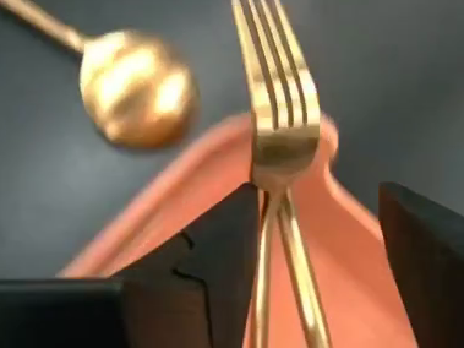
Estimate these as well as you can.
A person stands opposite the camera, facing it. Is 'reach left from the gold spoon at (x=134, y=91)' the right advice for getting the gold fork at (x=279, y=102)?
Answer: yes
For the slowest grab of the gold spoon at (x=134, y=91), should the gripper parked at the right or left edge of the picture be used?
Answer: right
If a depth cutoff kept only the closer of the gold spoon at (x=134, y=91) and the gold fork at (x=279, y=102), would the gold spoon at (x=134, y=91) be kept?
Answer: no
